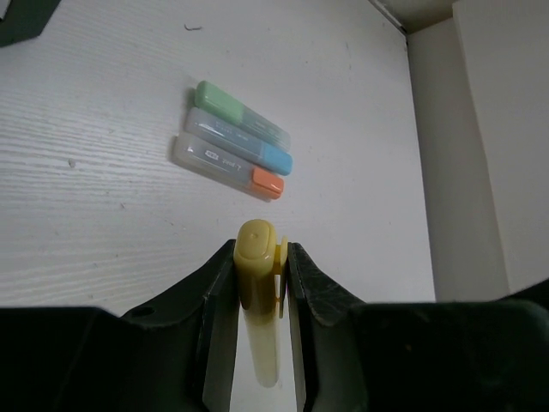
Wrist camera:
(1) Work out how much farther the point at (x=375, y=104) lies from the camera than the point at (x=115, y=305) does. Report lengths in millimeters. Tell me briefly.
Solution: Around 334 millimeters, I think.
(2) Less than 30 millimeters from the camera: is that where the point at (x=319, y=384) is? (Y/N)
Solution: N
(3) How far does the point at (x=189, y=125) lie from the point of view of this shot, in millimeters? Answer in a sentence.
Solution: Its depth is about 273 millimeters.
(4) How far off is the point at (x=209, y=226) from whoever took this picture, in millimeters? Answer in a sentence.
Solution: It's about 283 millimeters away.
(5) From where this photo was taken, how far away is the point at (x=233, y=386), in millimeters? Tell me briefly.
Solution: Estimated at 284 millimeters.
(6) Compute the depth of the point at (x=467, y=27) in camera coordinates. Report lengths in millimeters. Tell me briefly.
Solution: About 664 millimeters from the camera.
